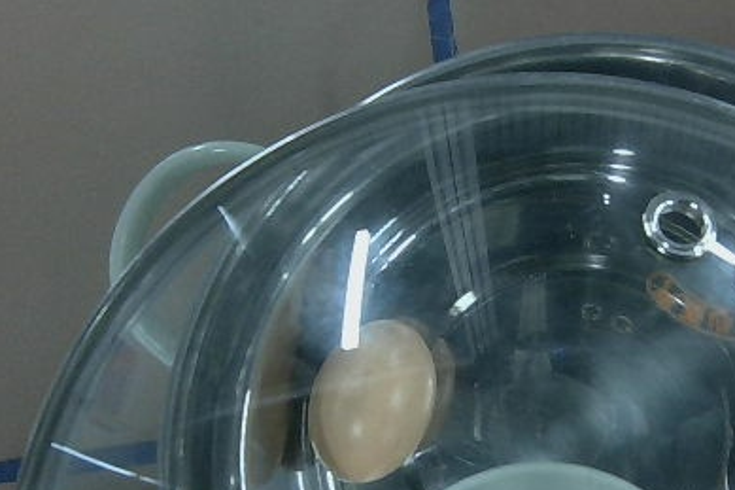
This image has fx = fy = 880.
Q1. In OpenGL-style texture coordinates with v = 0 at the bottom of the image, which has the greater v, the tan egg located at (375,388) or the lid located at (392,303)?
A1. The lid.

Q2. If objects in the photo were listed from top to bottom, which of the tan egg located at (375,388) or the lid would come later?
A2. The tan egg.

